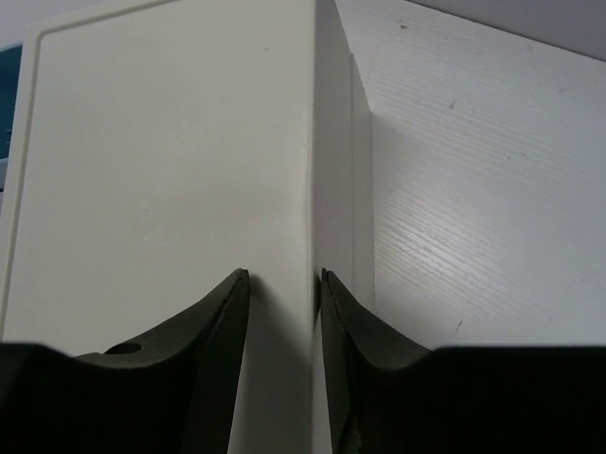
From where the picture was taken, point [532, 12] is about 28 cm away.
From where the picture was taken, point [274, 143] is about 15 cm away.
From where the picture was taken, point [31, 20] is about 46 cm away.
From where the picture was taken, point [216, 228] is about 15 cm away.
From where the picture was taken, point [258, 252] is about 15 cm away.
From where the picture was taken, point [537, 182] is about 27 cm away.
